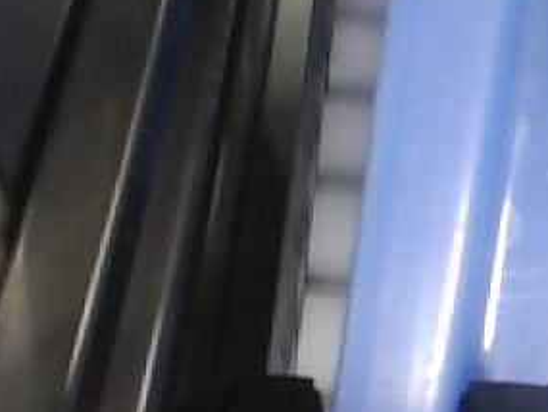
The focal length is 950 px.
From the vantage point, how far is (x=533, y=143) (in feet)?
0.72

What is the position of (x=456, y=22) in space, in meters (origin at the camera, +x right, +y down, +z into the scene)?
(0.023, -0.023, 0.119)

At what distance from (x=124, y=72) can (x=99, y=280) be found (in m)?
0.07

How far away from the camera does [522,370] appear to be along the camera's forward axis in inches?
8.15

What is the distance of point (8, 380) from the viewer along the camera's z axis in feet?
0.88

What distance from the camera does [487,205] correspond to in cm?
11.7

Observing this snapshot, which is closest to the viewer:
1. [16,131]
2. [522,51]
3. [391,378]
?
[391,378]

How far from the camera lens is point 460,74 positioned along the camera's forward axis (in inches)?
4.63

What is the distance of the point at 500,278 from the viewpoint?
0.21 m

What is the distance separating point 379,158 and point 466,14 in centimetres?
2.1

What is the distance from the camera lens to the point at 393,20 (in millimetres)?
121

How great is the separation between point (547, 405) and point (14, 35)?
0.817ft

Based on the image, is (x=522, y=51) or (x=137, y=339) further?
(x=137, y=339)

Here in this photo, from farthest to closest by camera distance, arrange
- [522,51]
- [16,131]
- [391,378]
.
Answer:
[16,131] → [522,51] → [391,378]

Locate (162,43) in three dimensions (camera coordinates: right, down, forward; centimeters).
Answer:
(-3.7, -5.5, 32.9)

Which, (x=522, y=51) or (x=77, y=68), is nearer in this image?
(x=522, y=51)

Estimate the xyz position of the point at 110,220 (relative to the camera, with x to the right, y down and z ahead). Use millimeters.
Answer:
(-49, 5, 295)

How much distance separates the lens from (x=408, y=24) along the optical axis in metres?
0.12

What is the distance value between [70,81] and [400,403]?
0.23 m

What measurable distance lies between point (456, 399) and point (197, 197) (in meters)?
0.24

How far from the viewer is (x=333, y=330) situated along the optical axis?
0.28 metres

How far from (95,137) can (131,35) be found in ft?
0.14

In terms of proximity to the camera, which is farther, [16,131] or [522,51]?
[16,131]
